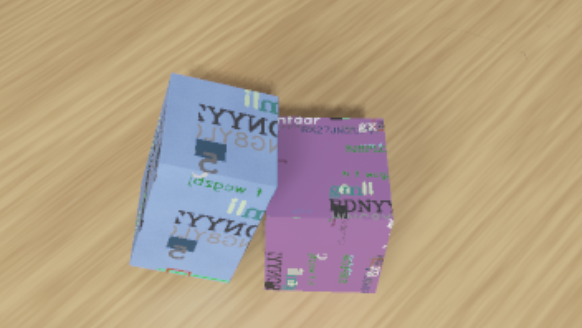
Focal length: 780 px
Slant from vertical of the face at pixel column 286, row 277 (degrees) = 0 deg
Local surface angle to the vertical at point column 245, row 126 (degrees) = 74 deg
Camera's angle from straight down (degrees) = 41 deg
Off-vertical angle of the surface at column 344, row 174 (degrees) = 90 deg
